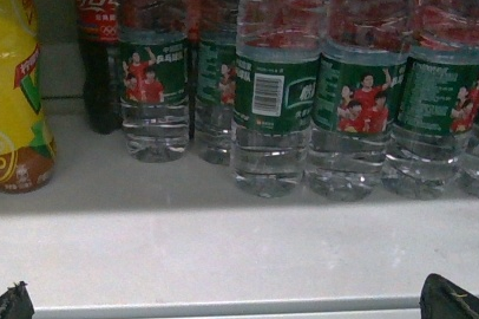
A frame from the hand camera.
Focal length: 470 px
To be in line with the dark cola bottle at pixel (97, 23), the fingertips should slide 8.4cm to the left.
Looking down the gripper's axis, the fingertips are behind the dark cola bottle at pixel (97, 23) by 39.6cm.
